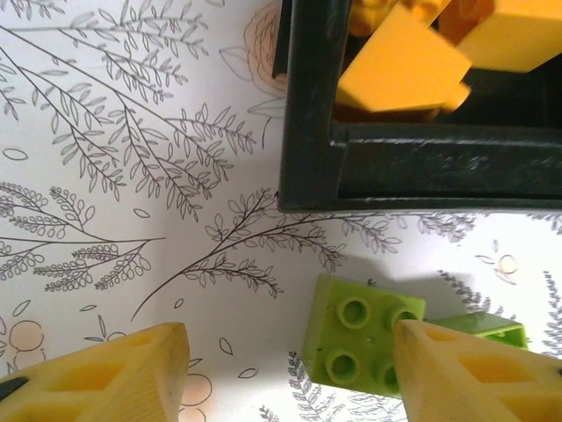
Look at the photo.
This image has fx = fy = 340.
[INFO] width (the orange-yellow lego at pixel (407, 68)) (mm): 31
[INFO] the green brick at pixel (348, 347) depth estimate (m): 0.102
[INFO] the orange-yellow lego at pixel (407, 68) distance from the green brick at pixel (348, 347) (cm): 8.3
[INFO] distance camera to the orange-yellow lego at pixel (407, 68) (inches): 3.8
